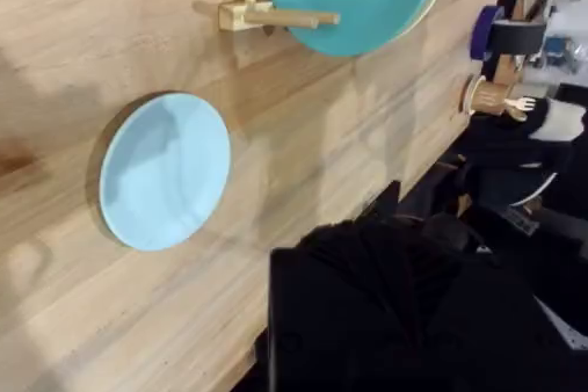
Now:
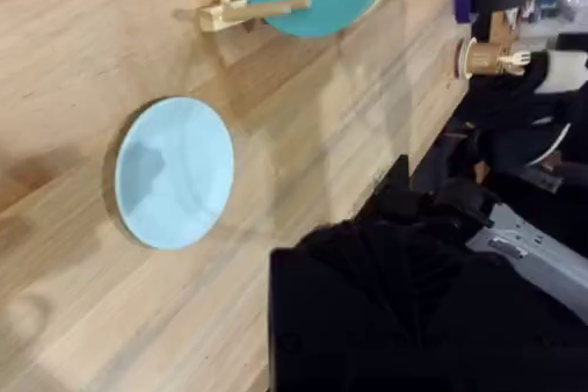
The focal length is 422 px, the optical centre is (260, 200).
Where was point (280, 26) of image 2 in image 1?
[302, 38]
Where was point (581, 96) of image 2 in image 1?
[572, 148]
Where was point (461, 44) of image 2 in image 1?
[470, 80]
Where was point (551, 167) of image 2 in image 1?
[531, 211]
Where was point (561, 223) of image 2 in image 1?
[531, 267]
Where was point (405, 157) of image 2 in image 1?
[397, 182]
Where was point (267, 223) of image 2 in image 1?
[251, 233]
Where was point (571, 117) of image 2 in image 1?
[558, 167]
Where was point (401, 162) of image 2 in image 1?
[393, 188]
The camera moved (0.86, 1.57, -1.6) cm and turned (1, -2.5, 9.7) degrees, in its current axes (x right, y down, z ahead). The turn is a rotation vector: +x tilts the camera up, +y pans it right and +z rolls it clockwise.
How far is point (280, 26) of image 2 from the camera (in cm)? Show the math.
Same point in image 1: (302, 38)
Lens distortion: small
With the camera's turn undone = (302, 38) rotated by (-1, 2.5, -9.7) degrees = (293, 39)
Parallax in x = 293 - 280 = 13 px
Pixels from centre = 293 - 260 = 33 px
Depth = (focal length * move right - pixels from centre * move ahead) / parallax = (422 * 0.86 - 33 * (-1.6)) / 13 = (362.92 - (-52.8)) / 13 = 415.72 / 13 = 32.0 cm
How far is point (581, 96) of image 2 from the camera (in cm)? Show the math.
Same point in image 1: (572, 148)
Lens distortion: small
With the camera's turn undone = (572, 148) rotated by (-1, 2.5, -9.7) degrees = (587, 99)
Parallax in x = 587 - 581 = 6 px, too small to triangulate
Depth by eye ~ 146.9 cm
